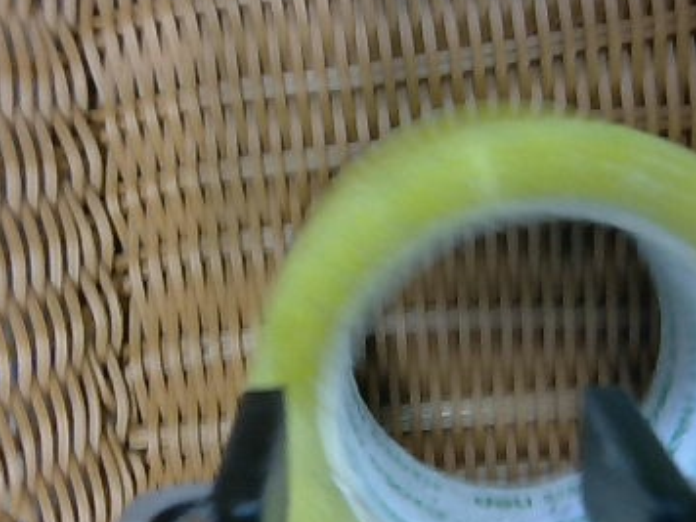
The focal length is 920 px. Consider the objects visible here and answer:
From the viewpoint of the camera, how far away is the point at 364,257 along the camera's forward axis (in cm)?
16.9

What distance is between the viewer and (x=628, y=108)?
21.3cm

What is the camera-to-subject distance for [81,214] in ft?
0.72

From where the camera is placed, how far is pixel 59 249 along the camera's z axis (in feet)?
0.71

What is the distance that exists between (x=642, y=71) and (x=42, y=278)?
0.15 m

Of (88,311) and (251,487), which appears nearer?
(251,487)

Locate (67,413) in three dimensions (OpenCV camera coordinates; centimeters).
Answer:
(-6.6, 3.6, 22.0)

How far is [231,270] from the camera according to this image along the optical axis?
0.763 feet

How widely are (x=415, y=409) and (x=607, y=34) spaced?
0.338ft

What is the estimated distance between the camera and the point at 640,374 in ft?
0.74

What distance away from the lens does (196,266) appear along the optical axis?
9.03 inches

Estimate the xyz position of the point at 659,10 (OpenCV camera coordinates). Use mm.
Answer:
(73, -58, 208)

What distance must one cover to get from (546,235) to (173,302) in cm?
9.5

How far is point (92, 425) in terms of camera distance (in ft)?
0.75

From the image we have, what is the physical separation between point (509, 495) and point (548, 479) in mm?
13

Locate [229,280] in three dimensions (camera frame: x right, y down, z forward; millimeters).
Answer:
(-30, 5, 233)

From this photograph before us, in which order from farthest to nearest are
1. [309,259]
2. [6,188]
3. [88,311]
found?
[88,311]
[6,188]
[309,259]

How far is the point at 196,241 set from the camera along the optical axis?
0.748 feet

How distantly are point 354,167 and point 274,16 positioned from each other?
0.04 metres

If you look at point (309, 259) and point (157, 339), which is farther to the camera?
point (157, 339)

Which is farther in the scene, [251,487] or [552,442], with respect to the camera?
[552,442]

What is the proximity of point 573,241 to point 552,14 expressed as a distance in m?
0.06

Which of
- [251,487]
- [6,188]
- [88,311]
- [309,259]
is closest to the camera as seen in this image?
[251,487]
